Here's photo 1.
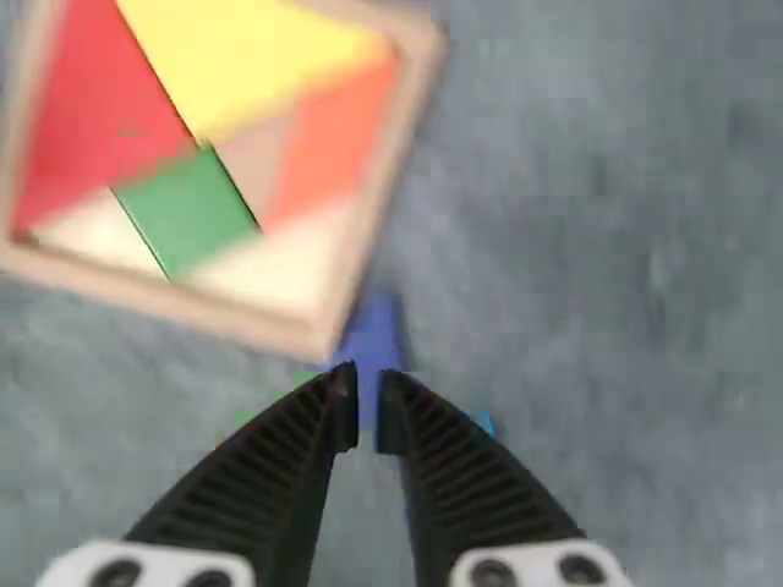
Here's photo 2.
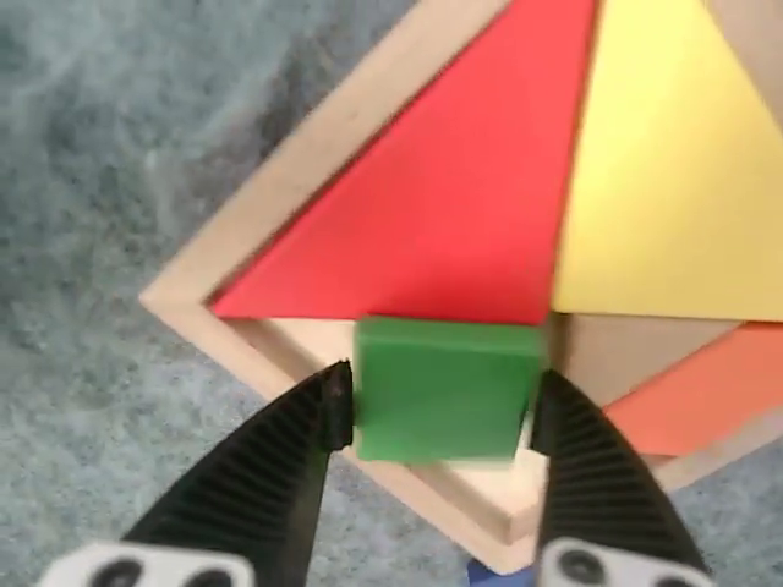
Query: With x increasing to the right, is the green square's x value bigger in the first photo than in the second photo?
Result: no
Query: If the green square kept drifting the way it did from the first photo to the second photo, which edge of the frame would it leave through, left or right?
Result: right
